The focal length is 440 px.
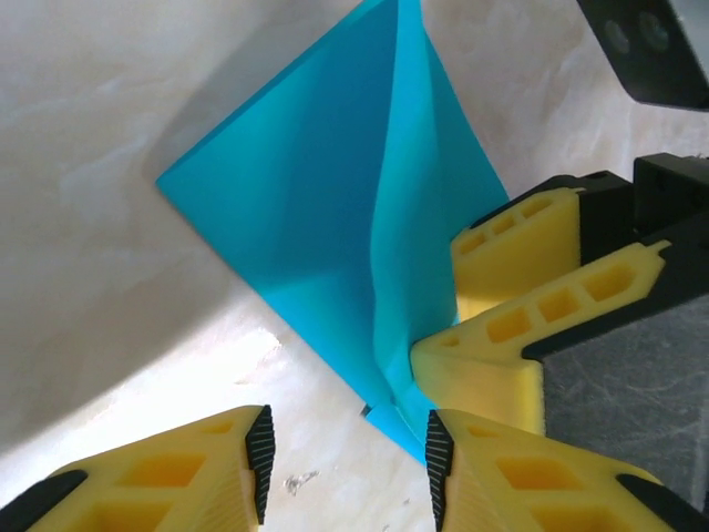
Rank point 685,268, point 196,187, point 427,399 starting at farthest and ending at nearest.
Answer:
point 427,399
point 196,187
point 685,268

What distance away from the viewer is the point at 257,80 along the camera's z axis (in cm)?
11.2

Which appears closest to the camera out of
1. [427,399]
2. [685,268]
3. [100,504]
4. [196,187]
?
[100,504]

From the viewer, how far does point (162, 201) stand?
0.104 metres

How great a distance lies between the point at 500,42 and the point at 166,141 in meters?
0.131

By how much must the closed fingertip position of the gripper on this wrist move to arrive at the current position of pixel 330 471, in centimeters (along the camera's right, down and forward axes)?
(-0.7, 3.6, 5.7)

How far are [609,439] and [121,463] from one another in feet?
0.307

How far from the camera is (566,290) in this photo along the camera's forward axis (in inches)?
3.91

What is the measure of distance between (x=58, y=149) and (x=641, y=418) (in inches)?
5.22

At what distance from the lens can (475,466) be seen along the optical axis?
6.7 cm

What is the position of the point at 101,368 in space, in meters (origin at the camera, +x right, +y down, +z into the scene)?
(-0.058, 0.023, 0.102)

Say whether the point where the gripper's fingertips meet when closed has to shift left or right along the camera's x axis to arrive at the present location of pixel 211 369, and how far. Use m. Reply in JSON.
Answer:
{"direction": "left", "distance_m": 0.038}

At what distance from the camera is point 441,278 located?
12.8 cm

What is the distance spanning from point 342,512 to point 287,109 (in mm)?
138

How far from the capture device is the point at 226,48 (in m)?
0.106

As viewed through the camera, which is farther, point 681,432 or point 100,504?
point 681,432

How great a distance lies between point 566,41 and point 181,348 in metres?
0.201

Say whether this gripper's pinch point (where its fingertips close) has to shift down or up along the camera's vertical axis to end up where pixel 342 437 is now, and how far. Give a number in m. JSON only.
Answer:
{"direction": "down", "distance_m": 0.024}

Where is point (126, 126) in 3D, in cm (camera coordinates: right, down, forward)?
(-4.9, -3.2, 9.7)

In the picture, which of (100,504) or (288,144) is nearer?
(100,504)

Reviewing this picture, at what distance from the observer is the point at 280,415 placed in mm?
135

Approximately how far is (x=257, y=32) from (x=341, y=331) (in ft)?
0.280

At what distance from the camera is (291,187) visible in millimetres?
118

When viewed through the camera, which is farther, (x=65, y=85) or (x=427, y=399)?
(x=427, y=399)

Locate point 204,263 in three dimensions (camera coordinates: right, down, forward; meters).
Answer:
(-0.037, -0.002, 0.112)

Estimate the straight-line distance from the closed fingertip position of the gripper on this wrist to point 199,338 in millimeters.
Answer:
48

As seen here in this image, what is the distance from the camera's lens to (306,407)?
0.140 m
